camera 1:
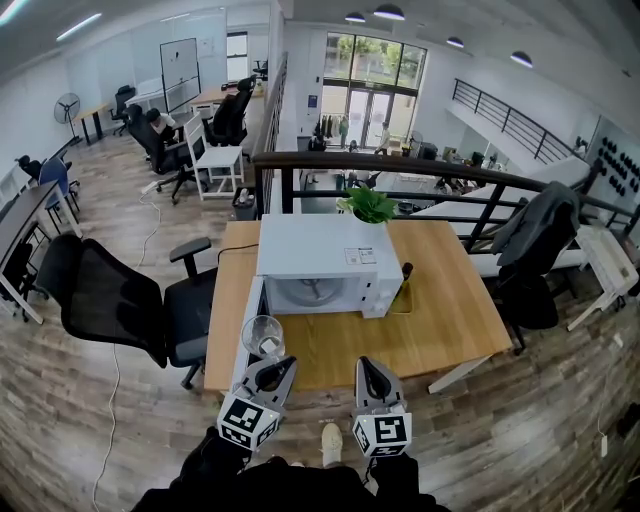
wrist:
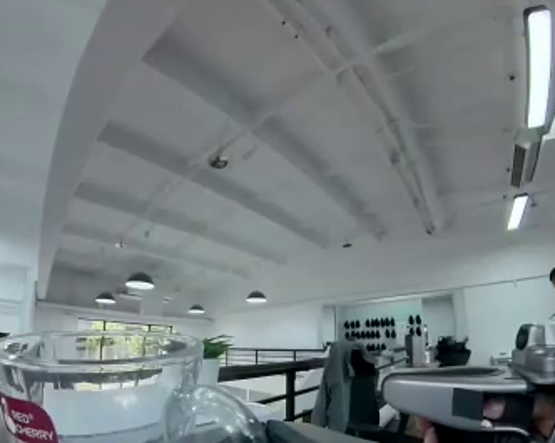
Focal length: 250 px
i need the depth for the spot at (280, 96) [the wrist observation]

3.14m

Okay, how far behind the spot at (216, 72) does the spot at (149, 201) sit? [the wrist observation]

2.21m

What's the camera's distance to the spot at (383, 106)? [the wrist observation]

2.90m

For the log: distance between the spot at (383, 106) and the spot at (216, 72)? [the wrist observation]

1.88m

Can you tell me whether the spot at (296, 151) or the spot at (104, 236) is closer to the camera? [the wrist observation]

the spot at (296, 151)

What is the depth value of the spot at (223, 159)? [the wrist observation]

2.81m

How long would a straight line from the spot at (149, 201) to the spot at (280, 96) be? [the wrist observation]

3.40m

